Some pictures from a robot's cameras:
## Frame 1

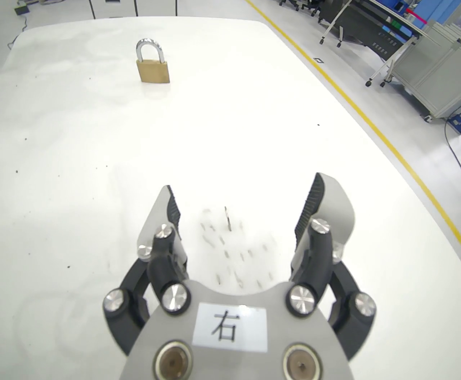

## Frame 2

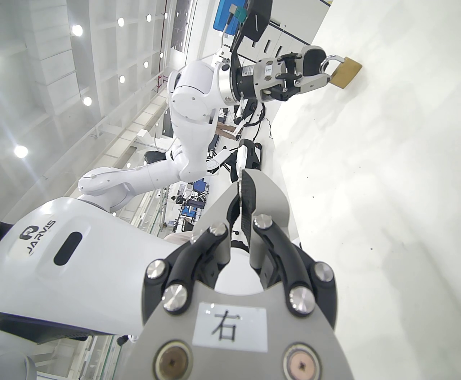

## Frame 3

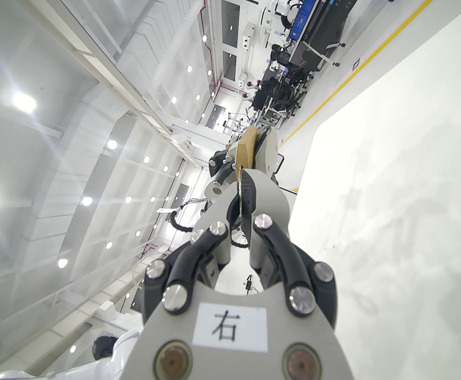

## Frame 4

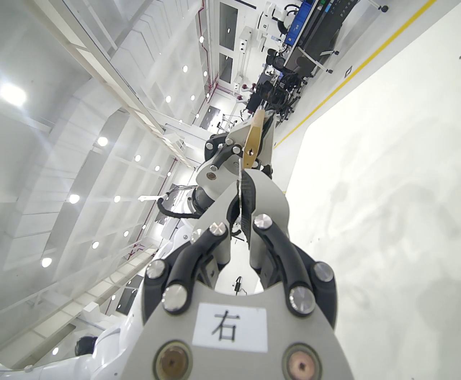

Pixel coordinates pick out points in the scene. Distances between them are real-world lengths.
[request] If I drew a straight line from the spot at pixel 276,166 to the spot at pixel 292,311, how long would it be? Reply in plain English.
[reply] Straight line: 3587mm.
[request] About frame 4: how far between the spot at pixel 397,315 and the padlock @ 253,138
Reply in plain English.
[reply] The distance is about 262mm.
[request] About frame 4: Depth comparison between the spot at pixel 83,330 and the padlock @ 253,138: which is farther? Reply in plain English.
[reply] the spot at pixel 83,330
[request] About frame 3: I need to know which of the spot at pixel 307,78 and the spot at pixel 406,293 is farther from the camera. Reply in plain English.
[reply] The spot at pixel 307,78, I'd say.
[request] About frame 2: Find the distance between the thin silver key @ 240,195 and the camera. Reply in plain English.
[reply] 135mm from the camera.
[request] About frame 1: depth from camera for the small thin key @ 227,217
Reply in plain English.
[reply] 190mm from the camera.
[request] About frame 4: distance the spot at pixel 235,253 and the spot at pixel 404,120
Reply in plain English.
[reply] My estimate is 3961mm.
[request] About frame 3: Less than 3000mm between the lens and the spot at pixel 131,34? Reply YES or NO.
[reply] NO
